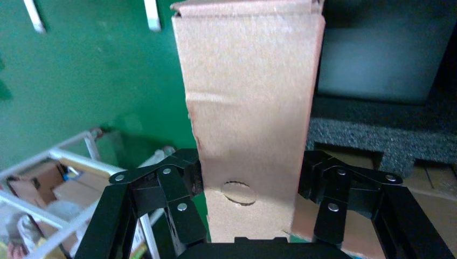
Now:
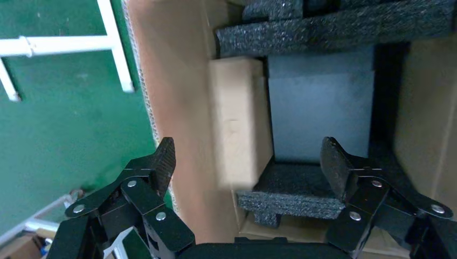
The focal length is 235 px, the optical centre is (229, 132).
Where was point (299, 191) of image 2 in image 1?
[346, 119]
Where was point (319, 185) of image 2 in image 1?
[369, 116]
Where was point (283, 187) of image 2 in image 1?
[328, 115]
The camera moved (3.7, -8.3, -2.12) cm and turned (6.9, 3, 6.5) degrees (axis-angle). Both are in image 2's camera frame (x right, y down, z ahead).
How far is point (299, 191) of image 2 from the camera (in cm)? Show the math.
In image 1: (346, 119)
Lens distortion: small
Corrected for the turn = (346, 119) rotated by (-6.9, -3, -6.5) degrees = (330, 135)
Parallax in y = 135 - 191 = -56 px
Pixels from centre = 135 - 132 = 3 px
Depth = (focal length * move down - pixels from centre * move ahead) / parallax = (235 * (-8.3) - 3 * (-2.12)) / (-56) = (-1950.5 - (-6.36)) / (-56) = -1944.14 / (-56) = 34.7 cm
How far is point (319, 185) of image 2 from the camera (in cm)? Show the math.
In image 1: (369, 116)
Lens distortion: small
Corrected for the turn = (369, 116) rotated by (-6.9, -3, -6.5) degrees = (351, 130)
Parallax in y = 130 - 185 = -55 px
Pixels from centre = 130 - 132 = -2 px
Depth = (focal length * move down - pixels from centre * move ahead) / parallax = (235 * (-8.3) - (-2) * (-2.12)) / (-55) = (-1950.5 - 4.24) / (-55) = -1954.74 / (-55) = 35.5 cm
